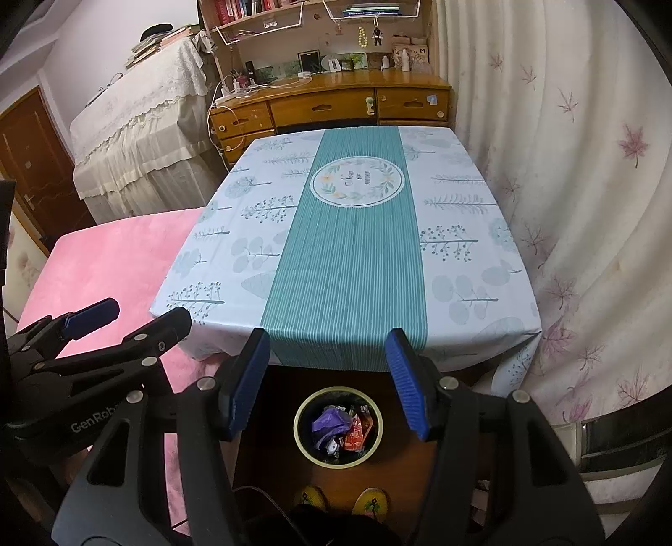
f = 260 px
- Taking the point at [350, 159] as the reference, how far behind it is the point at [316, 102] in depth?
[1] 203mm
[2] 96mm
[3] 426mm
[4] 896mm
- 3
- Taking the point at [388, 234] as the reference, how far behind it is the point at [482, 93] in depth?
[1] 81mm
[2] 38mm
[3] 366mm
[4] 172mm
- 4
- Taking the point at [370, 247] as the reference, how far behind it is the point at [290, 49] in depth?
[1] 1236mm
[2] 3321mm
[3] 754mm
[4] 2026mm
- 3
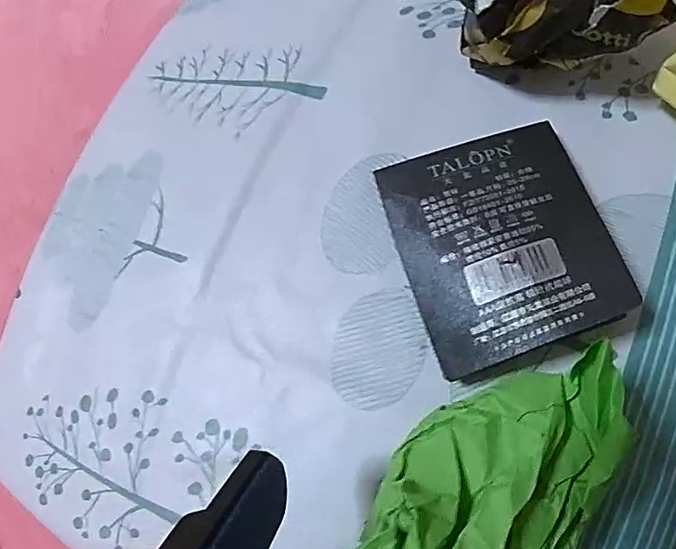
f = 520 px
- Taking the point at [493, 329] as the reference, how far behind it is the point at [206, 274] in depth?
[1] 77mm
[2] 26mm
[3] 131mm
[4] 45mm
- 4
